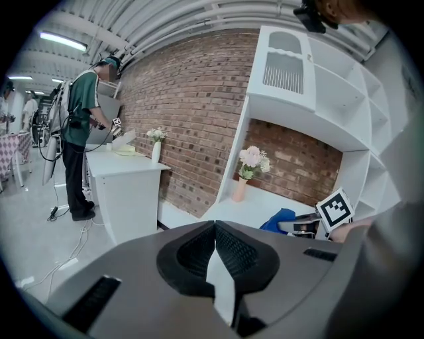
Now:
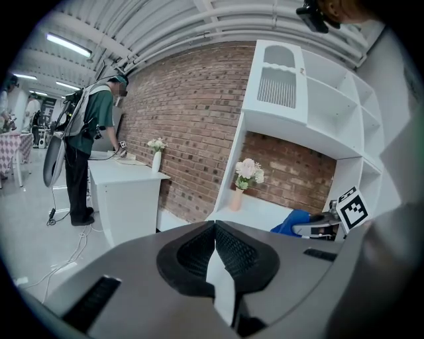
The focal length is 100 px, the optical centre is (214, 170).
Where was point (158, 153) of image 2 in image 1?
[158, 143]
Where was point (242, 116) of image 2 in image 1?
[246, 102]
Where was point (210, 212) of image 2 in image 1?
[212, 204]
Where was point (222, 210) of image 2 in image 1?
[225, 201]
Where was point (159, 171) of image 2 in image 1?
[159, 161]
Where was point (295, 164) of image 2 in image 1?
[301, 155]
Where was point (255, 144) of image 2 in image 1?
[259, 133]
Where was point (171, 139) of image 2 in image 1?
[171, 128]
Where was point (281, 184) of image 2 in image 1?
[286, 175]
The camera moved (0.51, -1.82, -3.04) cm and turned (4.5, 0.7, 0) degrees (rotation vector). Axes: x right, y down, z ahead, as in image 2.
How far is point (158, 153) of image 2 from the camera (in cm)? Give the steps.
Match in image 1: (158, 143)
Lens distortion: too large to triangulate
Depth by eye ~ 88.0 cm
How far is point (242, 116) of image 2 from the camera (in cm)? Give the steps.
Match in image 1: (246, 102)
Lens distortion: too large to triangulate
Depth by eye ~ 42.0 cm
